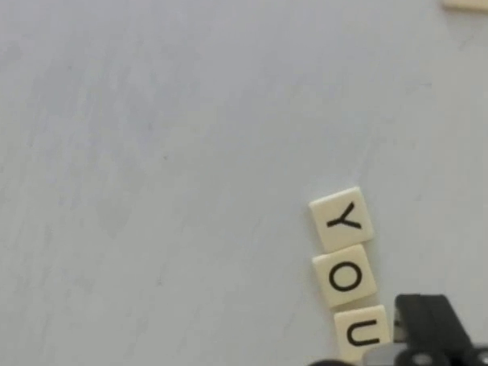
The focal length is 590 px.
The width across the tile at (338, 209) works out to 1.8 centimetres.
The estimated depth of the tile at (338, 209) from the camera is 20.3 centimetres.
